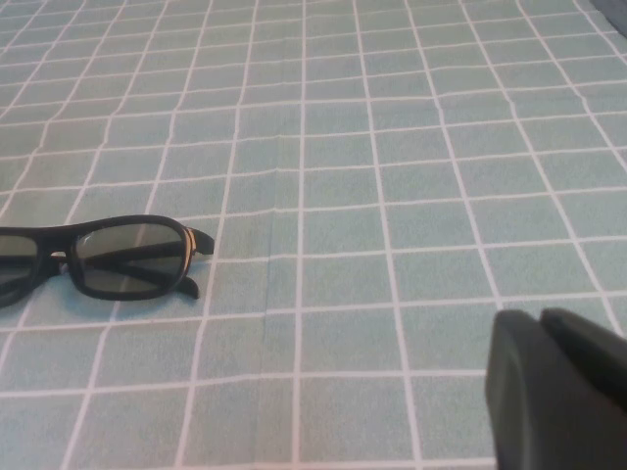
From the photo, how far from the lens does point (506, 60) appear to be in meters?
0.491

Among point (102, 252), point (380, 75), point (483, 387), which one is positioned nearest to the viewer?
point (483, 387)

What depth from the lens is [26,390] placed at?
0.294m

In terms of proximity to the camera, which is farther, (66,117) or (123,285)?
(66,117)

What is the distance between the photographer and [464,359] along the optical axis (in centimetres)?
27.9

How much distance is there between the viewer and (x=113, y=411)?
0.916 ft

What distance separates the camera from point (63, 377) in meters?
0.297

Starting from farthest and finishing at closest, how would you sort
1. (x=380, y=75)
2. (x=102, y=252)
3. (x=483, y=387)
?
(x=380, y=75)
(x=102, y=252)
(x=483, y=387)

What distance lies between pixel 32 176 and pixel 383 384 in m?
0.308

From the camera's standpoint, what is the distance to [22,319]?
1.079 ft

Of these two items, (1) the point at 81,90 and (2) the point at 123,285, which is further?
(1) the point at 81,90

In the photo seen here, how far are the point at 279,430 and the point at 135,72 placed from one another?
0.402 metres

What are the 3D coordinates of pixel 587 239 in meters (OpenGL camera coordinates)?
(0.151, 0.005, -0.329)

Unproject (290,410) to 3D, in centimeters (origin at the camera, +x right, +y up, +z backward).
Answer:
(-1.0, -7.4, -26.9)

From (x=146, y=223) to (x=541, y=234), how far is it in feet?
0.743

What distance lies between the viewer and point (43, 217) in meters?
0.397

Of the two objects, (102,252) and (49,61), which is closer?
(102,252)

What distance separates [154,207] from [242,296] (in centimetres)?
10.9

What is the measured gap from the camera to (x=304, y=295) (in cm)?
32.1

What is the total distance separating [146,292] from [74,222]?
0.097 metres

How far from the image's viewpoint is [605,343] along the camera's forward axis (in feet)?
0.310

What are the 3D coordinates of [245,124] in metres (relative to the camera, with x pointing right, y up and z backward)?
(-0.051, 0.095, -0.458)

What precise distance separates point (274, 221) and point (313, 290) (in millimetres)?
65
